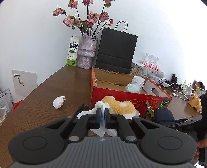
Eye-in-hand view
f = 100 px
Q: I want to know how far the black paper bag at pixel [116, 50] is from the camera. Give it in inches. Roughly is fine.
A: Estimated at 25 in.
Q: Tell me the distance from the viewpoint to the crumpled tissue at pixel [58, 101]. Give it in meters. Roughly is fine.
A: 0.25 m or so.
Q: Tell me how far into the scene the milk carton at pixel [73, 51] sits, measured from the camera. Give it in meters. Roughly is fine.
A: It's roughly 0.64 m from the lens.
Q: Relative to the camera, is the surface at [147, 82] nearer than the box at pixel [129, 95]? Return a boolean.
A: false
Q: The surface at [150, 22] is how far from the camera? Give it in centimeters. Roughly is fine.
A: It's 63 cm away.
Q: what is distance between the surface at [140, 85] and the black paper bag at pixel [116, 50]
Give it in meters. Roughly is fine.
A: Straight line: 0.34 m.
